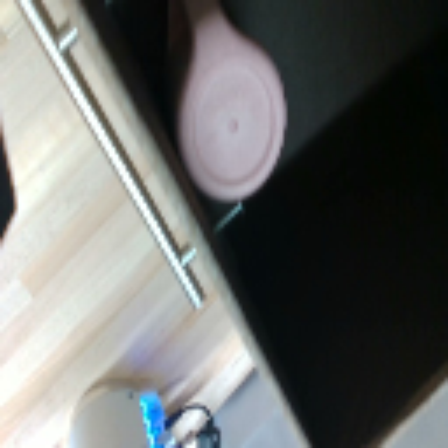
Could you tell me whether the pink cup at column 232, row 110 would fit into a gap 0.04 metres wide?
Nope
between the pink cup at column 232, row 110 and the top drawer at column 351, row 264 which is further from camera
top drawer
